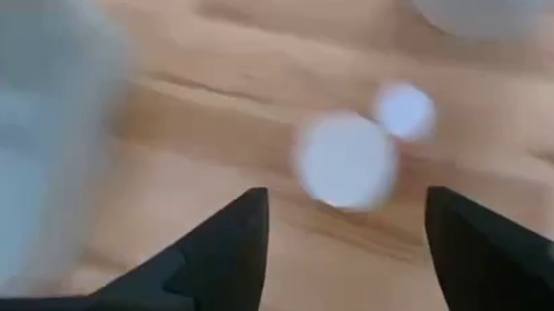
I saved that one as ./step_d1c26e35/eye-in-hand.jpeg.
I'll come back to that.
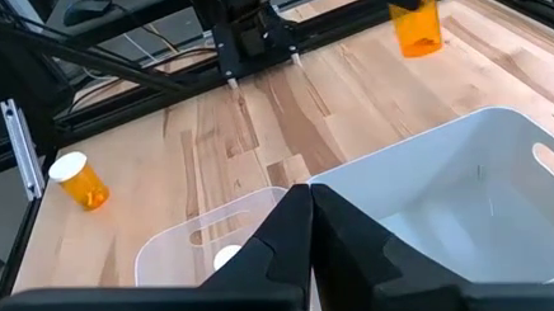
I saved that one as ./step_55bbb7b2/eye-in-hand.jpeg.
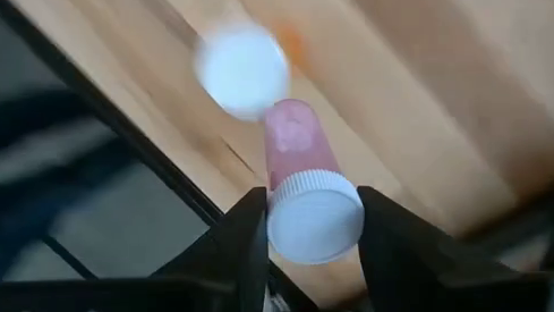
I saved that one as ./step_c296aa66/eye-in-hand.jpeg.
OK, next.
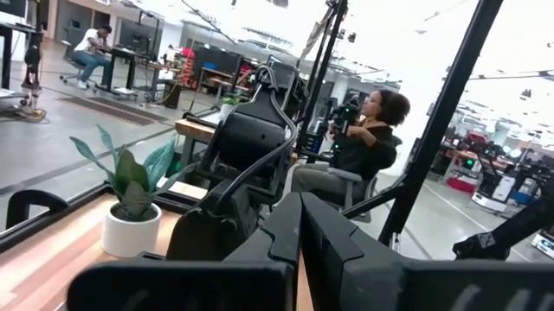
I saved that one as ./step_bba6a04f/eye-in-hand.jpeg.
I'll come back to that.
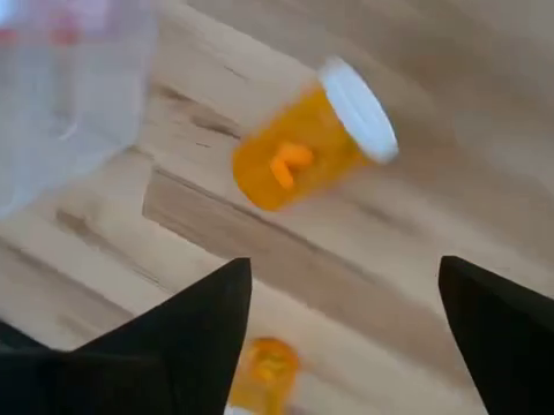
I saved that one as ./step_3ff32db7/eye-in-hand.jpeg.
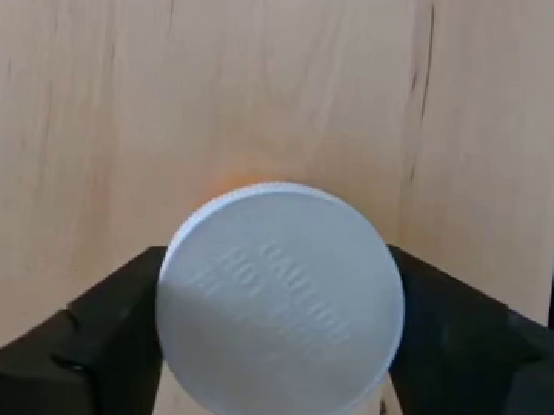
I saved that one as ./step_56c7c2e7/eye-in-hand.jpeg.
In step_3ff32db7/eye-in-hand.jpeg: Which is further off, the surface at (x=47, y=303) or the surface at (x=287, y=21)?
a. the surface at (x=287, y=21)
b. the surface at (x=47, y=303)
b. the surface at (x=47, y=303)

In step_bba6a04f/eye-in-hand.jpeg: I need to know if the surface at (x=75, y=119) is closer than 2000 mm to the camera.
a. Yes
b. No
b. No

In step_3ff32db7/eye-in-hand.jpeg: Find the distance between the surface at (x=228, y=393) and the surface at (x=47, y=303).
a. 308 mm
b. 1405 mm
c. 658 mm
a. 308 mm

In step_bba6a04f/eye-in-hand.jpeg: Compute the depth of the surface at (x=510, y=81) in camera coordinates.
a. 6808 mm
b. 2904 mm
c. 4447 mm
c. 4447 mm

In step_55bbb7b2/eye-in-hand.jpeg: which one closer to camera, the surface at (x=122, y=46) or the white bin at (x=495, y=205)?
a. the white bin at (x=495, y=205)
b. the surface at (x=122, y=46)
a. the white bin at (x=495, y=205)

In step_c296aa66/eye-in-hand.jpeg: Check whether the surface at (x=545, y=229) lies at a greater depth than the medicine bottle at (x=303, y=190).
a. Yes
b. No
a. Yes

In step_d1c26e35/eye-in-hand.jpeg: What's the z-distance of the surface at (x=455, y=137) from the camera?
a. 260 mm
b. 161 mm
a. 260 mm

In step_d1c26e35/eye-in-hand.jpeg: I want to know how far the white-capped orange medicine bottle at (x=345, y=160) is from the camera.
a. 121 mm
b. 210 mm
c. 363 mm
b. 210 mm

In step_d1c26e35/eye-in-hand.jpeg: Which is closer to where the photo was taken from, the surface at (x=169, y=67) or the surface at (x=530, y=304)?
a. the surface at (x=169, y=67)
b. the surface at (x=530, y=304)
b. the surface at (x=530, y=304)

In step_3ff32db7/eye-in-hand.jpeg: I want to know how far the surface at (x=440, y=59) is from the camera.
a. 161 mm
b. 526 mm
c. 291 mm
a. 161 mm

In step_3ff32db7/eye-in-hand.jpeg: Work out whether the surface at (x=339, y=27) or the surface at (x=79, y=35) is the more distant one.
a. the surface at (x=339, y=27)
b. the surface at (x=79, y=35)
b. the surface at (x=79, y=35)

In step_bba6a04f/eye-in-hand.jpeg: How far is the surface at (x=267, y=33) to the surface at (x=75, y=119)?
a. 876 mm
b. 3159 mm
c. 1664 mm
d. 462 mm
b. 3159 mm

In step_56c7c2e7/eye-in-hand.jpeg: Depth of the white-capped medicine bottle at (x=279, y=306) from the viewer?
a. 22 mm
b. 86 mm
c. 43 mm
b. 86 mm

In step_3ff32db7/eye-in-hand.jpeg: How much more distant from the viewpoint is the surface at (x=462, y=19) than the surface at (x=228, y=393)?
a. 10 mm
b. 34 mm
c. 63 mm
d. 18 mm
c. 63 mm

